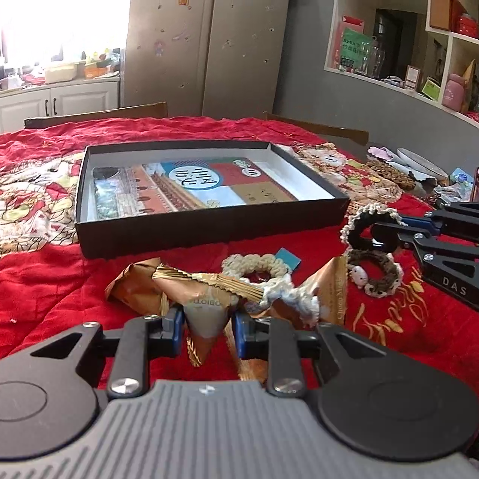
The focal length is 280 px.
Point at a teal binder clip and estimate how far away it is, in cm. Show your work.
Position in the image: (287, 258)
Opposite edges: (279, 249), (297, 268)
Size in the image = √((297 - 279)² + (268 - 249)²) = 26 px
Physical size ≈ 2.6 cm
Depth = focal length · physical size / size in the image = 280 · 2.6 / 26 = 28.0 cm
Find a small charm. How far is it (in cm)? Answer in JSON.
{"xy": [374, 271], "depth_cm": 27.1}
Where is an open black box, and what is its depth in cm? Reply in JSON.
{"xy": [211, 224], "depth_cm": 27.2}
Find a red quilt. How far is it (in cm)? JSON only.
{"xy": [5, 300], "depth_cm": 19.2}
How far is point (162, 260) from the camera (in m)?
0.260
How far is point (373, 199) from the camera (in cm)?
44.2
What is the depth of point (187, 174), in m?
0.405
